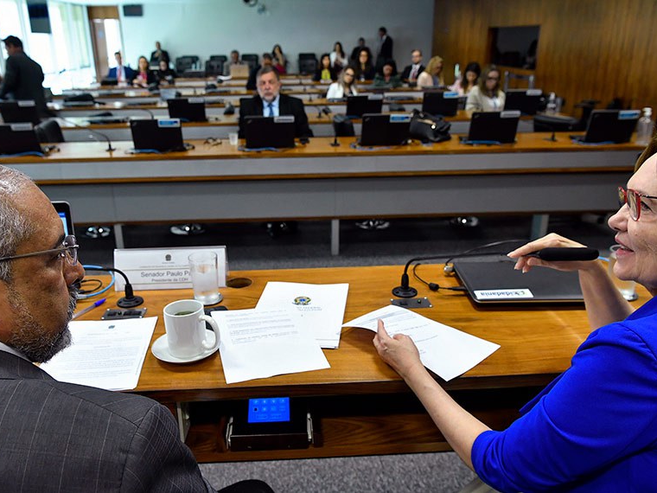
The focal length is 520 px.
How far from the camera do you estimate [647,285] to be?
0.83 meters

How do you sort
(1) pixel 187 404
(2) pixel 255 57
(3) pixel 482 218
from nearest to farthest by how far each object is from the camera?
(1) pixel 187 404 → (3) pixel 482 218 → (2) pixel 255 57

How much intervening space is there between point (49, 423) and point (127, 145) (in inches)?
131

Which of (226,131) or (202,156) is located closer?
(202,156)

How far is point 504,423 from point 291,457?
1.80 feet

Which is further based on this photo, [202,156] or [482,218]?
[482,218]

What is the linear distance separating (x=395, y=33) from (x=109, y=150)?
11392 millimetres

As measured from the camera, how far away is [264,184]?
11.1 ft

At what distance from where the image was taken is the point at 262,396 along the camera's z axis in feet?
3.29

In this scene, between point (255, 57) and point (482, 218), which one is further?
point (255, 57)

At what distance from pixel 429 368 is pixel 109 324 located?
29.0 inches

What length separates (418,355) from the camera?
1.03 meters

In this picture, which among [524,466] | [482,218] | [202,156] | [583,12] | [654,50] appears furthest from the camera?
[583,12]

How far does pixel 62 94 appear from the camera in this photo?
726cm

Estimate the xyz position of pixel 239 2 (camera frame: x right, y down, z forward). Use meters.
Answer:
(-2.29, -6.23, 13.15)

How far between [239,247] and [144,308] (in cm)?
238

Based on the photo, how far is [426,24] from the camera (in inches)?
522

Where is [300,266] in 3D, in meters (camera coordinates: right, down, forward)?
(-0.18, 0.13, 3.27)

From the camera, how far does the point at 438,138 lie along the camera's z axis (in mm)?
3570

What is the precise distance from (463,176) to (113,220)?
92.1 inches

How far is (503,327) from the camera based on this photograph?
3.95 feet

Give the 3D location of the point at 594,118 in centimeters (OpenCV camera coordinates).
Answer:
(177, -85, 347)

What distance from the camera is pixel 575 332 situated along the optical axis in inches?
46.7
